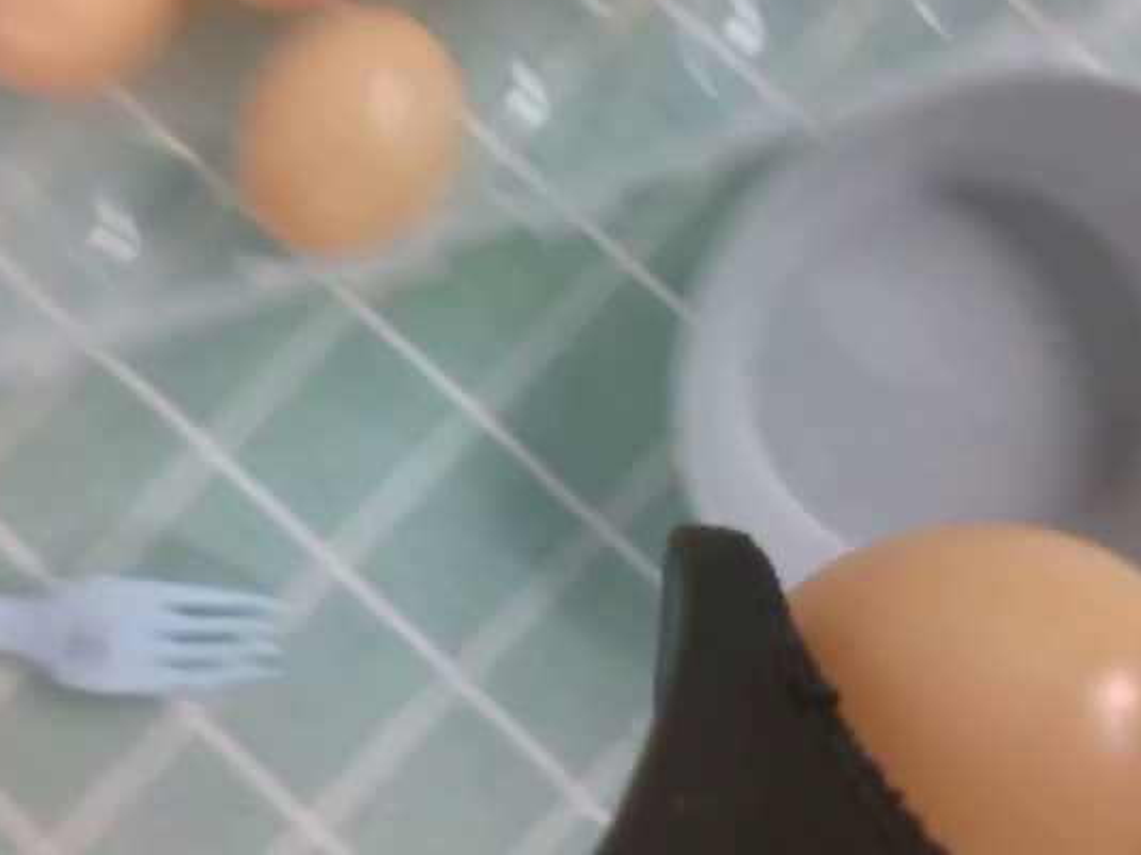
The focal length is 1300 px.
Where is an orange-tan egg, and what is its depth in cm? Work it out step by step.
Pixel: (351, 129)
Opposite edges: (352, 9), (352, 251)
Apparent span = 251 − 9 = 242 px
Physical span ≈ 4.7 cm
Distance from the camera = focal length × physical span / apparent span = 1300 × 4.7 / 242 = 25.2 cm
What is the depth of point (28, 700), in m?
0.30
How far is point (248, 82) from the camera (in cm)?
29.0
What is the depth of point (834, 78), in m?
0.28
